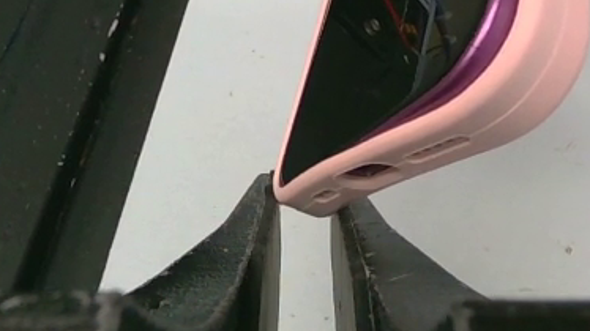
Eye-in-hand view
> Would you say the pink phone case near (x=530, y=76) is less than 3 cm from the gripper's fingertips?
No
